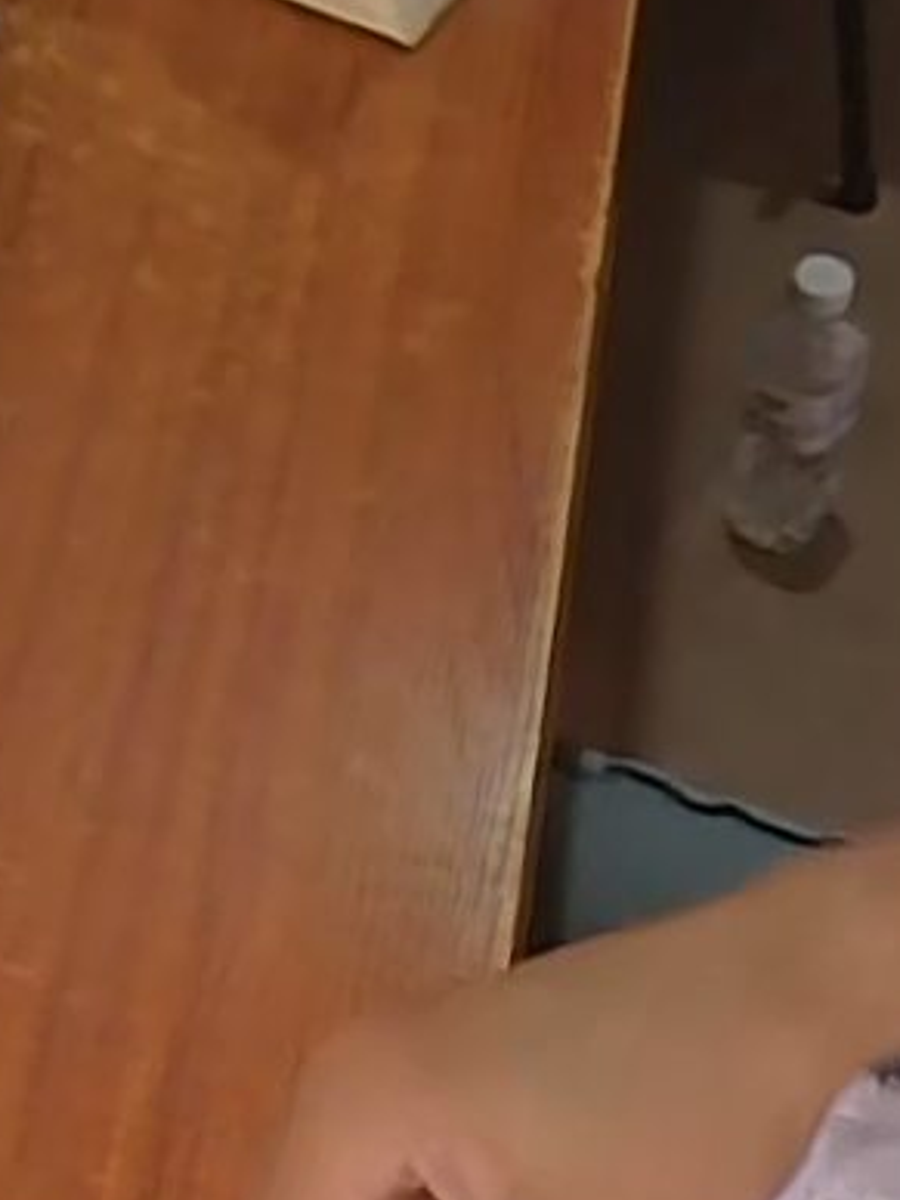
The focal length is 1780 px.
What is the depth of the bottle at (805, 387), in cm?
104.1
